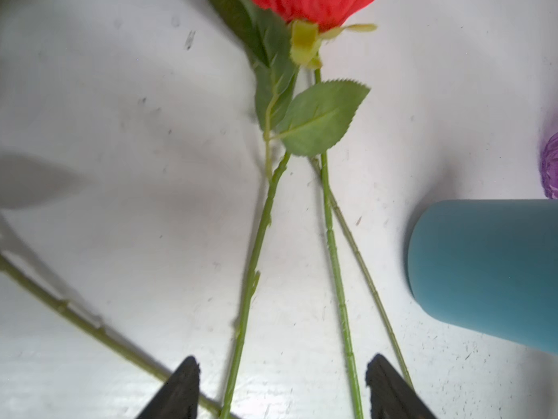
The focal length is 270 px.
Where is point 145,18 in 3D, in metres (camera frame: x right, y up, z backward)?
(-0.072, 0.096, -0.147)

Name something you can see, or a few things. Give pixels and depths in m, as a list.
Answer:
- blue vase (545, 279): 0.147 m

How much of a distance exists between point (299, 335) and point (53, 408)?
130mm

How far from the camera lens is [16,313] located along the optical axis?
119mm

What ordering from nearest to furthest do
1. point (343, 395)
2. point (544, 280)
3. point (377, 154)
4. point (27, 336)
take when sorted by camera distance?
point (27, 336) < point (544, 280) < point (343, 395) < point (377, 154)

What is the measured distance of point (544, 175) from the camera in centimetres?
34.9

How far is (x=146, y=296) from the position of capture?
142 millimetres

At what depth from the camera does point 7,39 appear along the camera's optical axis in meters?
0.122

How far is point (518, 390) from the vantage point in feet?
1.006

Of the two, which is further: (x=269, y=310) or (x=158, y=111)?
(x=269, y=310)

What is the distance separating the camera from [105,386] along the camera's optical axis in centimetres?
13.2

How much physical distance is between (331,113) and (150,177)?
10.3 centimetres

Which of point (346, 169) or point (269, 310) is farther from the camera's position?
point (346, 169)

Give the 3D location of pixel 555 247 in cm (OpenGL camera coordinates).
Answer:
(15.3, -2.0, -14.7)

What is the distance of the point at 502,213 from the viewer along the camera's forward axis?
0.596 feet

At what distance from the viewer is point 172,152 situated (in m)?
0.150

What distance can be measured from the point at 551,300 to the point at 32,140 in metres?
0.272

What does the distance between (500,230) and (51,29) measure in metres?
0.271
